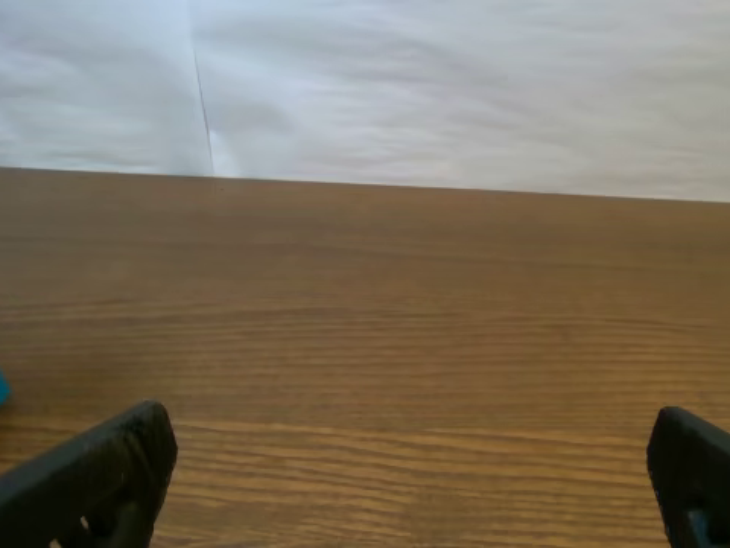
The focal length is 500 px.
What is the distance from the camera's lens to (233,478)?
28.5 cm

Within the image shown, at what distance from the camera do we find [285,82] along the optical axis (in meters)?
0.584

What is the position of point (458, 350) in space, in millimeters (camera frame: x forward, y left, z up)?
(376, -72, -59)

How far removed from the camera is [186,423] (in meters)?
0.320

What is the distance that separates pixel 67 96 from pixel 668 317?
2.265 ft

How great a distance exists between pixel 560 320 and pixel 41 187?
603mm

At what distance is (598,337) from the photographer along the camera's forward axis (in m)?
0.387

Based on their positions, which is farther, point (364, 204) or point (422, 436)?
point (364, 204)

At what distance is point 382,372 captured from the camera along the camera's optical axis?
358 millimetres

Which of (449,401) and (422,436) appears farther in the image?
(449,401)

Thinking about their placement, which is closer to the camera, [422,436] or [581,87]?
[422,436]

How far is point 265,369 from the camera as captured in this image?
14.18 inches

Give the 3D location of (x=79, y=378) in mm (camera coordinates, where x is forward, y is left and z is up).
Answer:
(354, 193, -71)

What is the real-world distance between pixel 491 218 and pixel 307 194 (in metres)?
0.225

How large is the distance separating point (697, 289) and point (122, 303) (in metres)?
0.515

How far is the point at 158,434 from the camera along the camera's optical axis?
0.322 feet

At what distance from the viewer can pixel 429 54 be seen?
1.814 ft

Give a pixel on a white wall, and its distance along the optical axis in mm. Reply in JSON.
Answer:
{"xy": [534, 92], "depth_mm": 566}
